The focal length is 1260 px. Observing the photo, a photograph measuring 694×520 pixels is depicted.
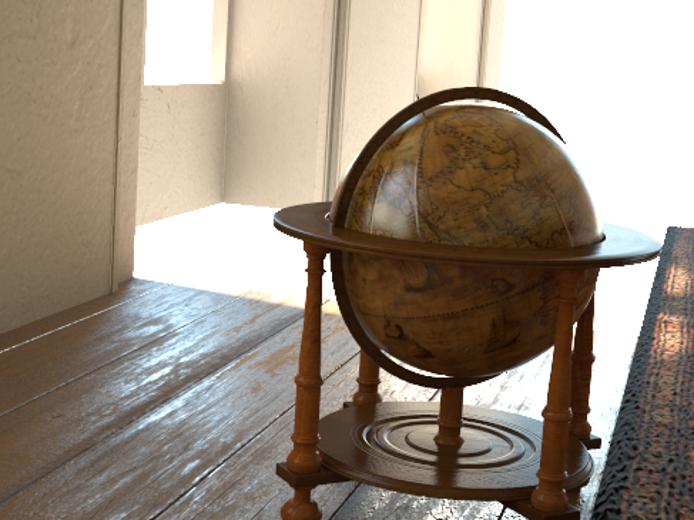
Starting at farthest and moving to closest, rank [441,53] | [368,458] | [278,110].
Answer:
[441,53]
[278,110]
[368,458]

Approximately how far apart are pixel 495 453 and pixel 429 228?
903mm

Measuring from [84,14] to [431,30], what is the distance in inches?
499

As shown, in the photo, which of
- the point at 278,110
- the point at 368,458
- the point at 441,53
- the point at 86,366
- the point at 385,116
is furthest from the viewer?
the point at 441,53

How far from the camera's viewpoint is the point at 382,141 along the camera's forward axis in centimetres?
398

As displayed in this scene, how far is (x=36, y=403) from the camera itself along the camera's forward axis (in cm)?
526

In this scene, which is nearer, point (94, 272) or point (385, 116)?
point (94, 272)

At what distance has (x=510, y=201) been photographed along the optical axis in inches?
149

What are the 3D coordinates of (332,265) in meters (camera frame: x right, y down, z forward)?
(-0.04, 0.02, 3.98)

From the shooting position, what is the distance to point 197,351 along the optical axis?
6.30 m

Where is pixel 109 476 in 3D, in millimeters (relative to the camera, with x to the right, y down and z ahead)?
(-836, 760, 4464)

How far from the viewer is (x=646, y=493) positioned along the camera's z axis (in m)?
4.58

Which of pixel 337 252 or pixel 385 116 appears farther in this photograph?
pixel 385 116

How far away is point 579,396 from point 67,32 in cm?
361

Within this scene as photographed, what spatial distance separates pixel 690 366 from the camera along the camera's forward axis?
6514mm

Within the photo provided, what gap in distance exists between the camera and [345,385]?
586 cm

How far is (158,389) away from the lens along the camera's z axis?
5582 millimetres

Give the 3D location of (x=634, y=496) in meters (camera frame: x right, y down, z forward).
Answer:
(1.02, 0.84, 4.53)

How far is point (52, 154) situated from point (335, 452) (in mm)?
3218

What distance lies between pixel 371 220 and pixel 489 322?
478 millimetres

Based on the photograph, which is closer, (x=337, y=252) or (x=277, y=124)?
(x=337, y=252)

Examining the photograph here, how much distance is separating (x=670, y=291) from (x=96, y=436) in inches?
194

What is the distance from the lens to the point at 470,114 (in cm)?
399
